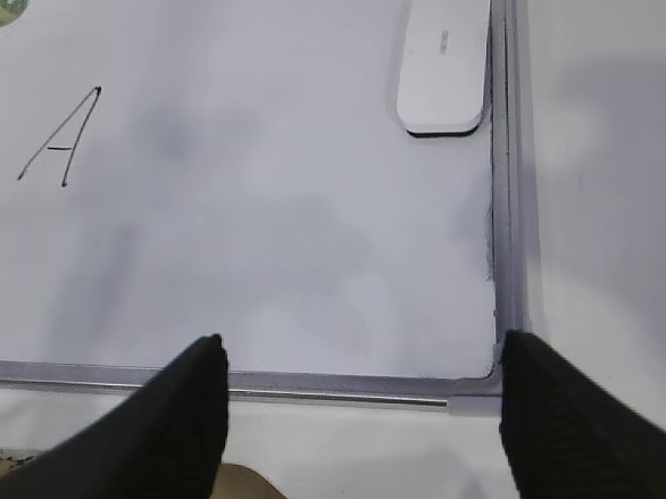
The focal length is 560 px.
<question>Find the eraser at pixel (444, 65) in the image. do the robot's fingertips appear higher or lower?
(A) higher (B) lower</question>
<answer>B</answer>
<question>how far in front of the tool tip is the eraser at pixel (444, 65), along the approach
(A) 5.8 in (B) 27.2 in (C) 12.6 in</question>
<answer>C</answer>
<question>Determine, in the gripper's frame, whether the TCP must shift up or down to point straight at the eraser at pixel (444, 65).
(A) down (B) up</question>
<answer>B</answer>
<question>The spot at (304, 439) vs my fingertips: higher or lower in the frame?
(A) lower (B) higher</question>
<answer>A</answer>
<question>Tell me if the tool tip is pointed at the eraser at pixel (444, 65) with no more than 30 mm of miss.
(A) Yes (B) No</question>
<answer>B</answer>
